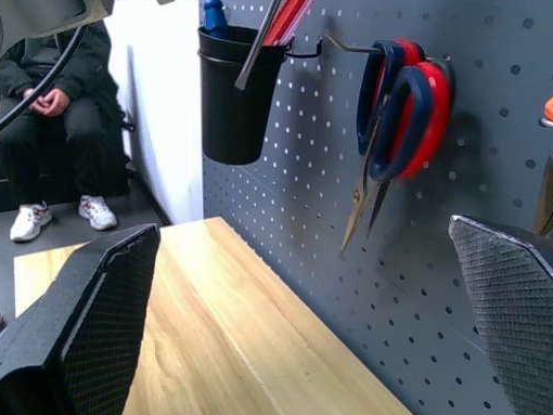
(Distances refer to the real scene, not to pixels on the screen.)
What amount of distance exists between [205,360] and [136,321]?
1.162 feet

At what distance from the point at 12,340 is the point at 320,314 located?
46.4 centimetres

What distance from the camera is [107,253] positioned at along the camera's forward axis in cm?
7.6

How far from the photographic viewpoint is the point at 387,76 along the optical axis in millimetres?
281

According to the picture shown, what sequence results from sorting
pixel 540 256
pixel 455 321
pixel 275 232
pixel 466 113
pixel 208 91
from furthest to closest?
pixel 275 232 → pixel 208 91 → pixel 455 321 → pixel 466 113 → pixel 540 256

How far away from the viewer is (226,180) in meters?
0.692

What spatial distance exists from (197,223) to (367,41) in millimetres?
400

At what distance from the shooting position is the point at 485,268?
3.59 inches

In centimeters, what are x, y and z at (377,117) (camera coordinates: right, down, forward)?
(6.8, -6.1, 29.2)

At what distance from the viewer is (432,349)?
14.25 inches

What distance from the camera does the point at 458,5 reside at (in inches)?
10.75

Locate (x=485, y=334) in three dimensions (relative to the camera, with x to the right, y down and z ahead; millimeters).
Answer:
(45, 27, 93)

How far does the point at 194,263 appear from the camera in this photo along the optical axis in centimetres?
55.8

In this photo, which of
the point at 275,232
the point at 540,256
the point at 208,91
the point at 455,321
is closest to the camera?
the point at 540,256

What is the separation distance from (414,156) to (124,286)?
0.795 feet

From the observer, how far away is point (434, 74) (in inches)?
10.68

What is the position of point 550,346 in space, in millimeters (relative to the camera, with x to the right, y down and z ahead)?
(45, 23, 71)

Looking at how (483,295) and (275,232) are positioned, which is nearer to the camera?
(483,295)

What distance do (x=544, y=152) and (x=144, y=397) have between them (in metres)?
0.354

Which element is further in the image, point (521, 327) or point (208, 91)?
point (208, 91)

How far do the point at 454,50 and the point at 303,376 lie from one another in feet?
0.978

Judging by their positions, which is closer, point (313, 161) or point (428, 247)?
point (428, 247)

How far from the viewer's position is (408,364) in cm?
38.8
